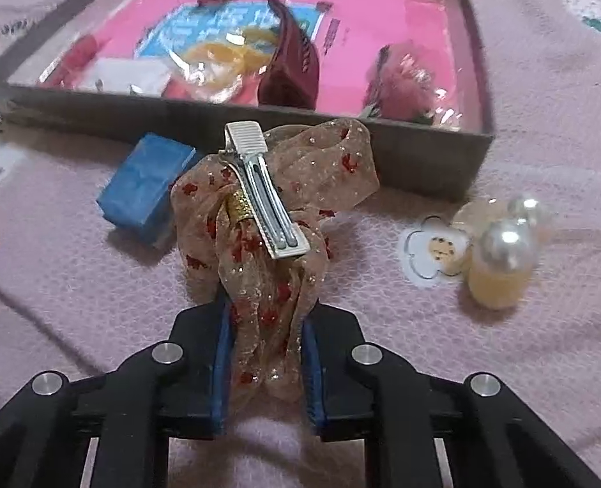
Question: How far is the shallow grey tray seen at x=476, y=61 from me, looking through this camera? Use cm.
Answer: 17.5 centimeters

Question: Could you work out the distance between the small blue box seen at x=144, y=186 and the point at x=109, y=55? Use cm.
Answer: 16.5 centimeters

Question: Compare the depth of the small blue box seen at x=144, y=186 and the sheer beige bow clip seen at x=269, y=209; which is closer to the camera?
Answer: The sheer beige bow clip

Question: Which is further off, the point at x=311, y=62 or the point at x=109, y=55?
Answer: The point at x=109, y=55

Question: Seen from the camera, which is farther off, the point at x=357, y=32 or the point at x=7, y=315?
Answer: The point at x=357, y=32

